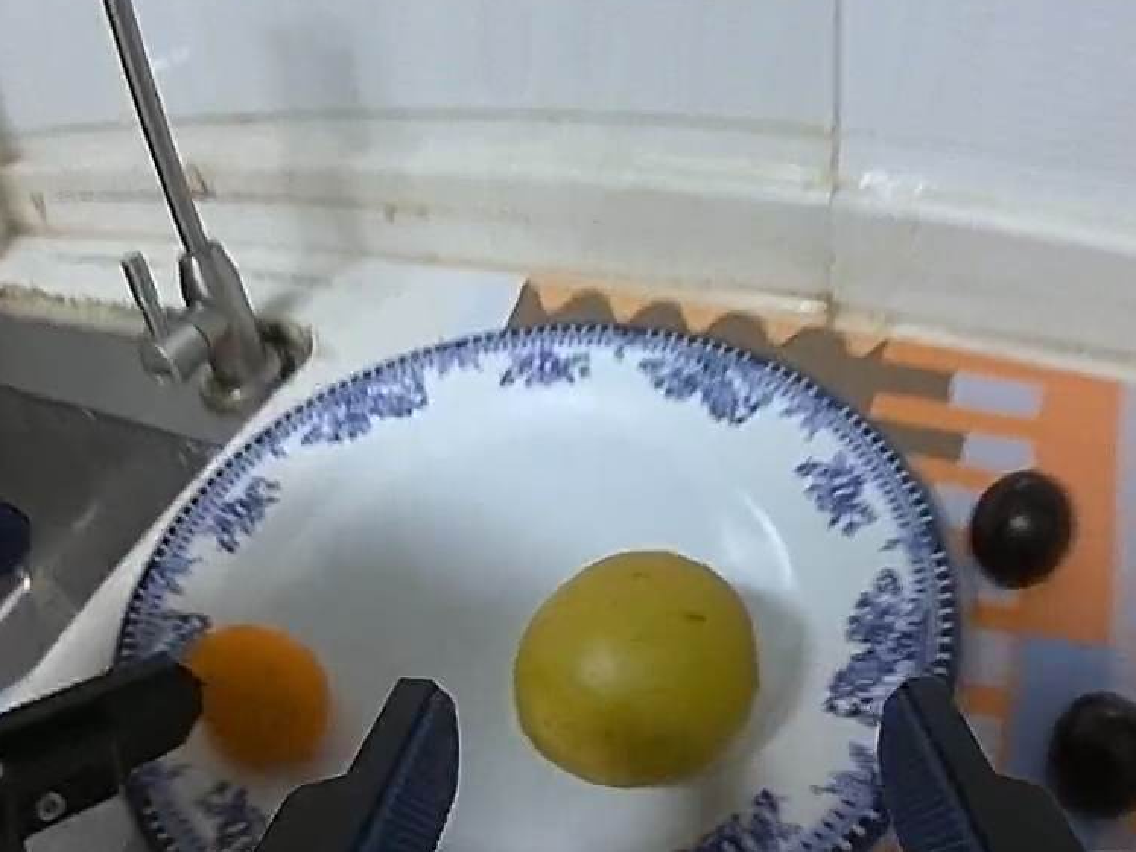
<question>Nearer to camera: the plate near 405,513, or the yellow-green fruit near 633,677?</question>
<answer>the yellow-green fruit</answer>
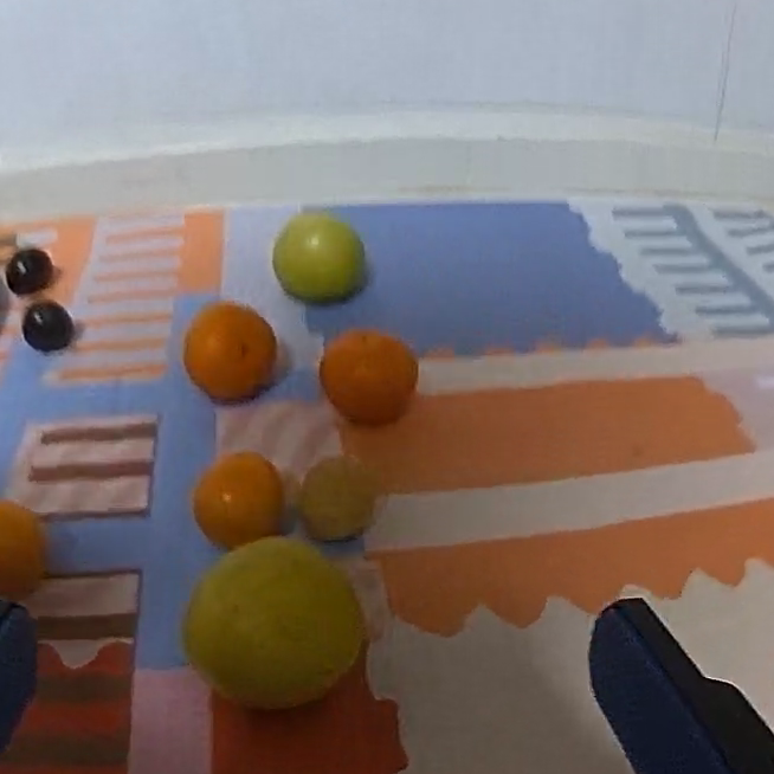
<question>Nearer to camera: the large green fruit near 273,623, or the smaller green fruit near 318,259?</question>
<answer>the large green fruit</answer>
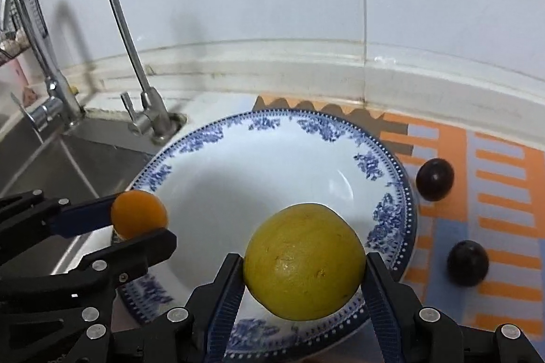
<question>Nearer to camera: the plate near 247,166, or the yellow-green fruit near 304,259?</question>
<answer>the yellow-green fruit</answer>
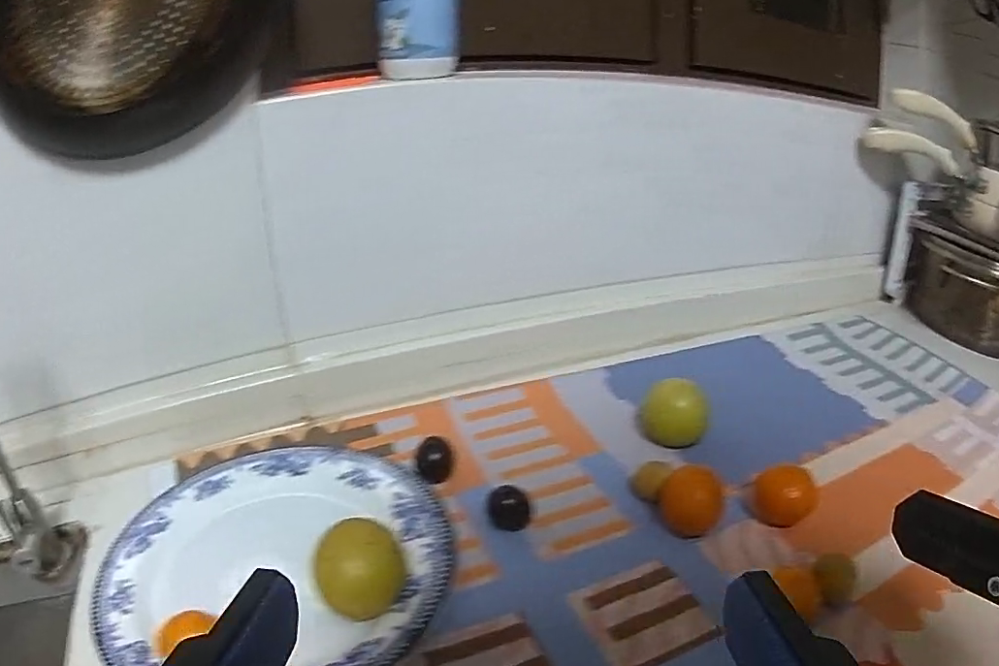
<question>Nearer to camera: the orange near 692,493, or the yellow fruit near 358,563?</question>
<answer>the yellow fruit</answer>
